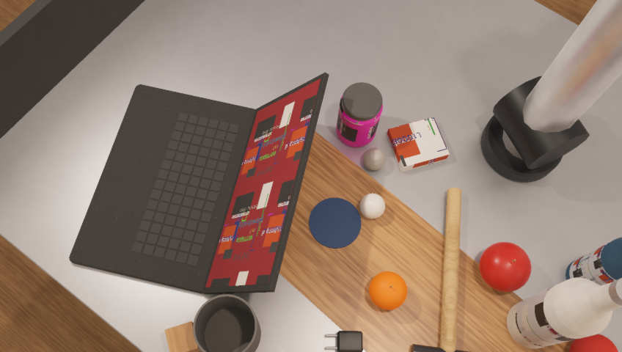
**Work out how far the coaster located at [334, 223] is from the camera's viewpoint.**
Depth: 99.5 cm.

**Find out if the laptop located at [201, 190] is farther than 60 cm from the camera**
yes

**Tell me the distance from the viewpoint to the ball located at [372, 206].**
The camera is 96.8 cm from the ball located at [372, 206].

